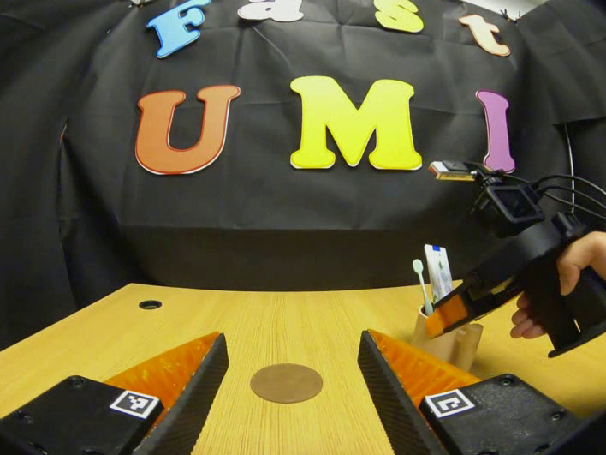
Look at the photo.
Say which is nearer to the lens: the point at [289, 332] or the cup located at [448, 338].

cup located at [448, 338]

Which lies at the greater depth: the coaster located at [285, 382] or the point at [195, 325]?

point at [195, 325]

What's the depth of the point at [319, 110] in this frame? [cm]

64.9

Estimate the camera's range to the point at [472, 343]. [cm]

26.4

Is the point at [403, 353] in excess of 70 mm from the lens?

yes

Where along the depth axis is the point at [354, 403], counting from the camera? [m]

0.246

